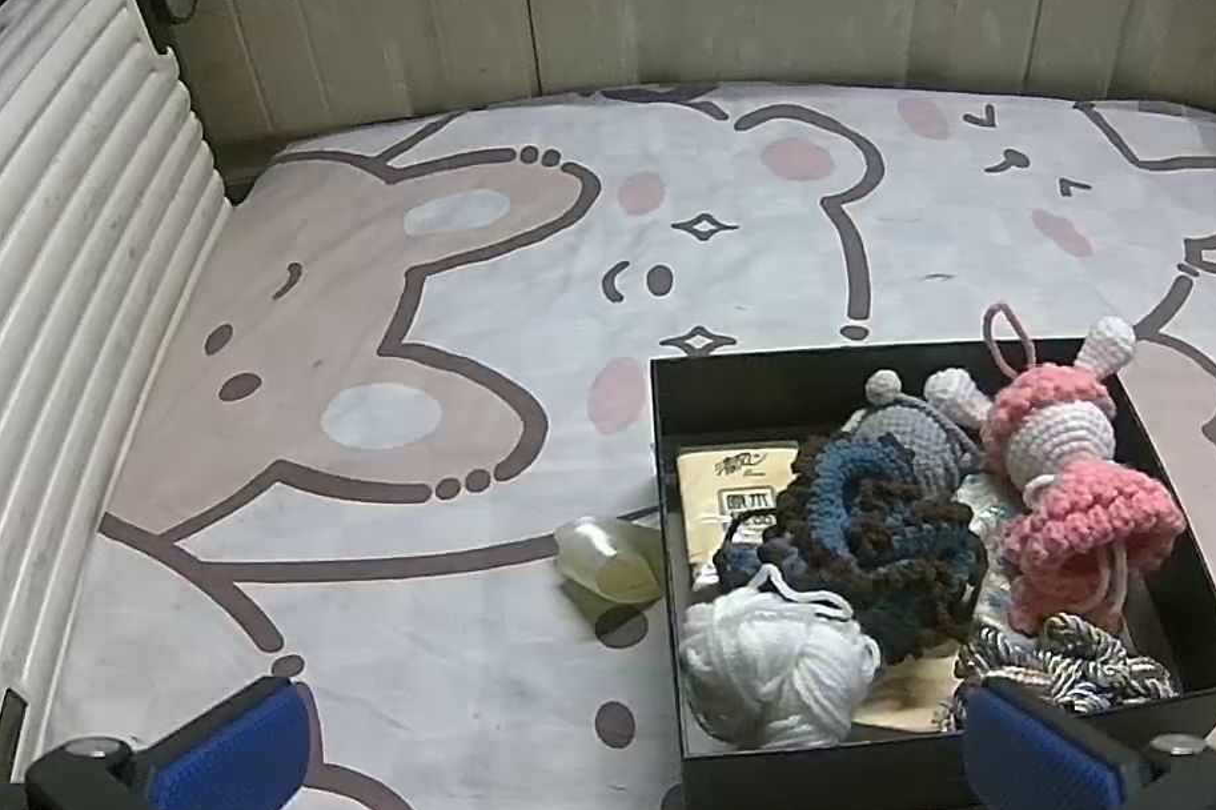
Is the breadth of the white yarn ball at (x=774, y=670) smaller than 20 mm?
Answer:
no
